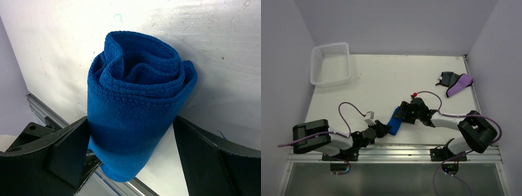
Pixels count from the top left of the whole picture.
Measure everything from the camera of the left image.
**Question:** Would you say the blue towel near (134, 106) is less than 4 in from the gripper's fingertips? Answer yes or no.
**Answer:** Yes

